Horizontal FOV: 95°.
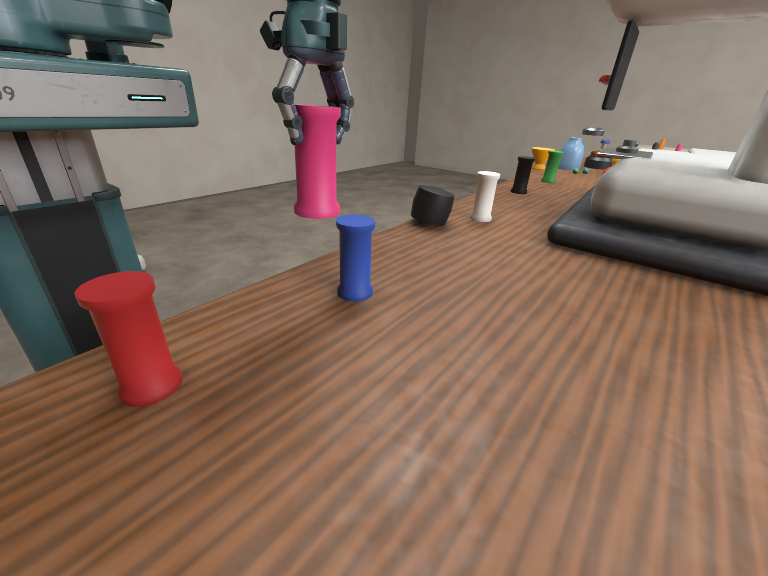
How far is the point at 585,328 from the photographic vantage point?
547mm

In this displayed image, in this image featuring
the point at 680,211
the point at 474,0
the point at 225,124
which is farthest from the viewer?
the point at 474,0

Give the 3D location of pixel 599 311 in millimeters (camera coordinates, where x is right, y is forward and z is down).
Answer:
(366, 595, 40)

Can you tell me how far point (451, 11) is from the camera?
5314mm

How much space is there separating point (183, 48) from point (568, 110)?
187.33 inches

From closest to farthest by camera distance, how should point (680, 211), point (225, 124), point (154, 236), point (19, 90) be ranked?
point (19, 90) → point (680, 211) → point (154, 236) → point (225, 124)

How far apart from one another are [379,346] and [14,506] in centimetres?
36.5

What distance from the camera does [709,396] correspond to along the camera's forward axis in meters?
0.428

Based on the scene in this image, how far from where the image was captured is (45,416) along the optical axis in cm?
35.6

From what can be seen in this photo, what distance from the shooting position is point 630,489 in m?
0.318

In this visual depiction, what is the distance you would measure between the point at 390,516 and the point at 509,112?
240.59 inches

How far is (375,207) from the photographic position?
3908 mm

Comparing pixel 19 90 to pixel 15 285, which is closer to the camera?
pixel 19 90

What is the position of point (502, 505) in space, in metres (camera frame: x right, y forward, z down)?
(0.101, 0.299, 0.186)

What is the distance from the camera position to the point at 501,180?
564.7 cm

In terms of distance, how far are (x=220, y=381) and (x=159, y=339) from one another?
83 mm

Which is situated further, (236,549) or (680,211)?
(680,211)

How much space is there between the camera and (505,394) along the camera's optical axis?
41.4 centimetres

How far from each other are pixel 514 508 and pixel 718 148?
18.884 ft

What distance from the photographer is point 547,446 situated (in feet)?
1.160

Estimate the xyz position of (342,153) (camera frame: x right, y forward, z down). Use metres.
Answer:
(-0.655, 5.534, -2.124)

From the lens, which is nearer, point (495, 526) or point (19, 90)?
point (495, 526)

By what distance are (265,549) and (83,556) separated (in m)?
0.128
